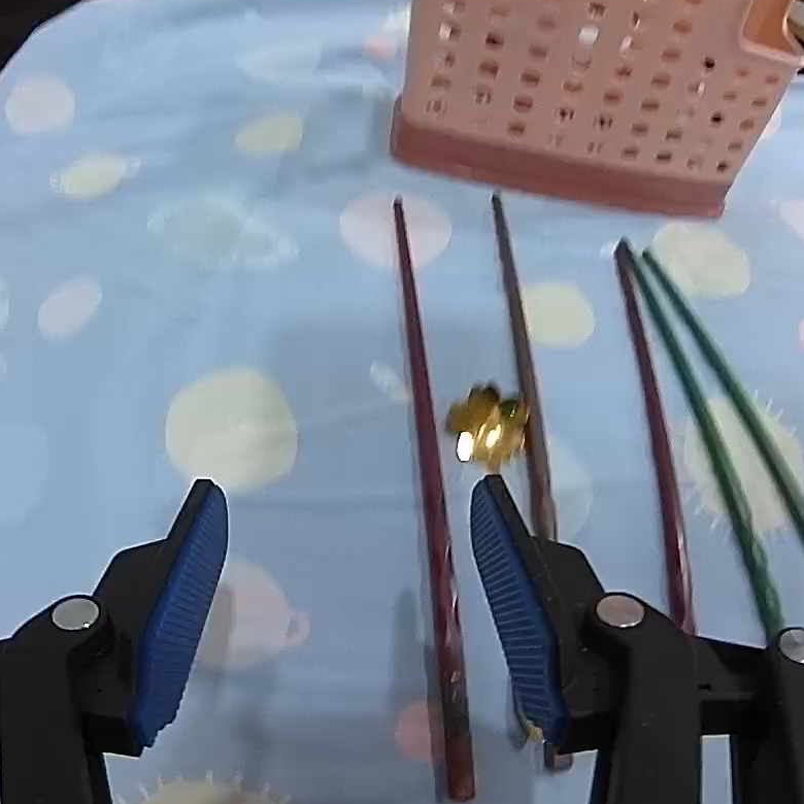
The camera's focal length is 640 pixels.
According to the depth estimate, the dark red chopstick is twenty centimetres from the camera.
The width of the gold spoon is three centimetres.
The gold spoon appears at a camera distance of twenty-one centimetres.
